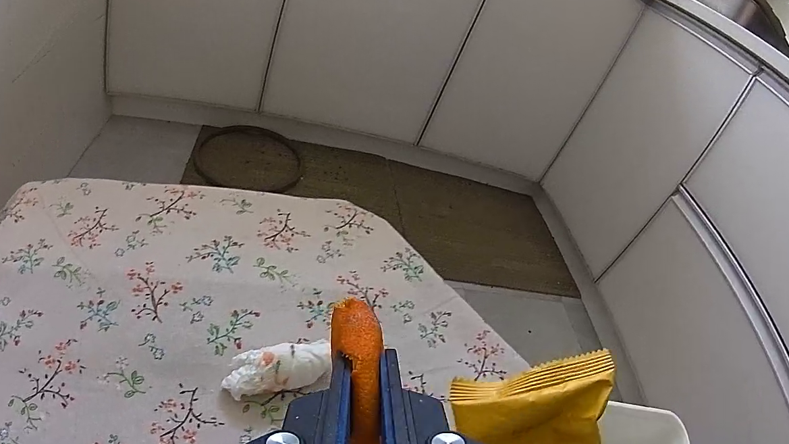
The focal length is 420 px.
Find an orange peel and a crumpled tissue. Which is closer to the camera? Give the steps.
Orange peel: pixel (359, 361), depth ≈ 11.0 cm
Crumpled tissue: pixel (278, 367), depth ≈ 30.2 cm
Comparison: 11.0 < 30.2
Closer: orange peel
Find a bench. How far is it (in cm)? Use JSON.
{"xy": [99, 293], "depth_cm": 30.8}
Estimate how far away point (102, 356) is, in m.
0.278
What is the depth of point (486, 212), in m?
1.081
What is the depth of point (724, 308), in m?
0.543
